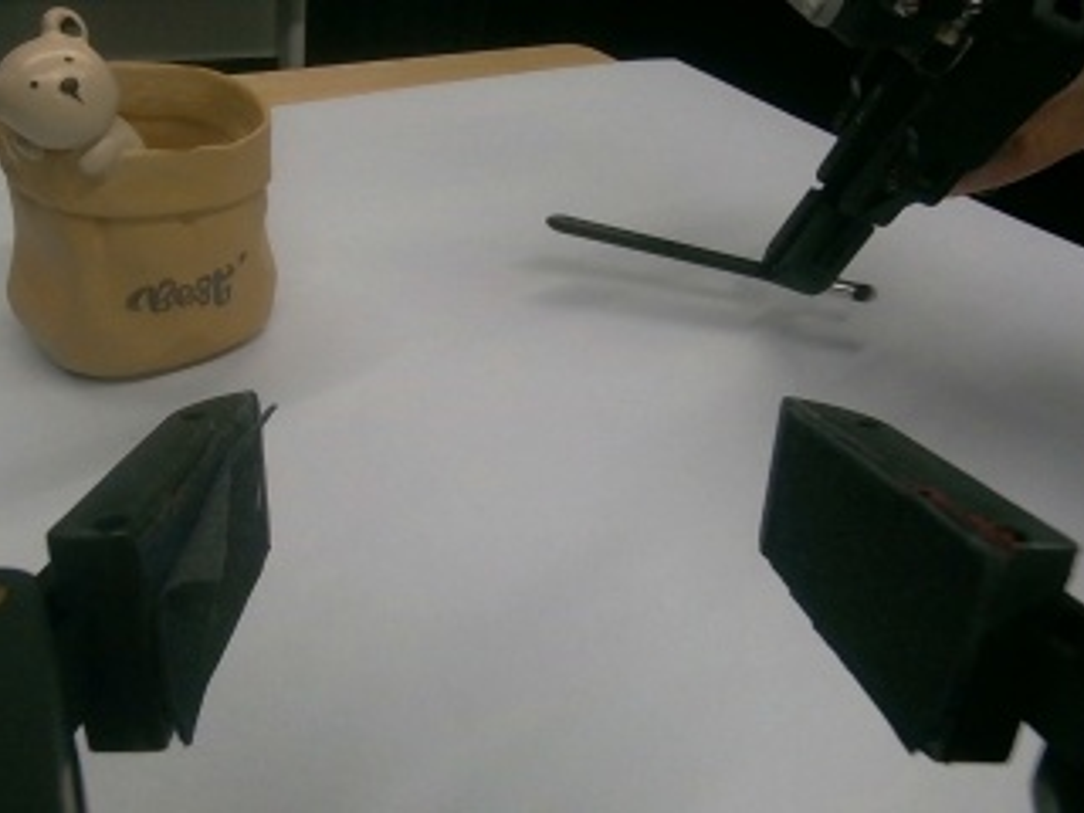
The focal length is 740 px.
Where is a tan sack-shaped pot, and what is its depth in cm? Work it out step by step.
Pixel: (140, 262)
Edge pixels: (103, 62), (177, 368)
Span in pixels = √((177 − 103)² + (368 − 62)²) = 315 px
Actual span ≈ 9.4 cm
Depth = focal length × actual span ÷ span in pixels = 740 × 9.4 ÷ 315 = 22.1 cm
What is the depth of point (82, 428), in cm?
22.2
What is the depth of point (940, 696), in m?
0.071
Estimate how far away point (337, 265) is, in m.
0.310
